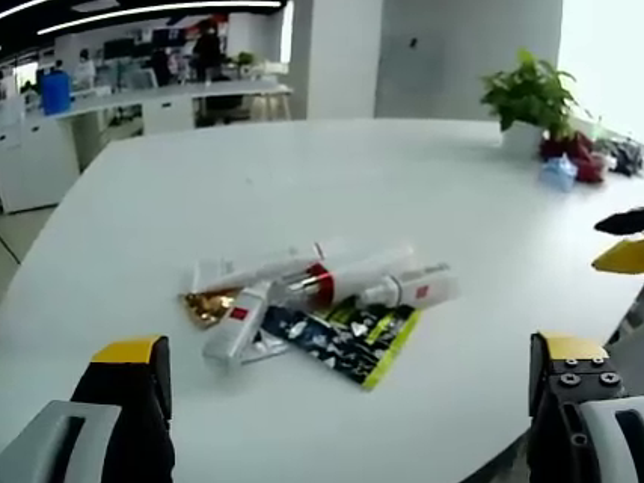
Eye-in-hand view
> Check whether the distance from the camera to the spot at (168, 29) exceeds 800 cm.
No.
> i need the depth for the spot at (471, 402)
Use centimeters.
It's roughly 23.2 cm from the lens.
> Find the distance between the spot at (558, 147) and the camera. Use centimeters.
80.6 cm or so.
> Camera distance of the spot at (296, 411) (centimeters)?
Roughly 23.3 cm from the viewpoint.
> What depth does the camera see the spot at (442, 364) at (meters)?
0.270 m.
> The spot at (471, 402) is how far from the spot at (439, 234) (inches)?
Looks like 11.4 in.
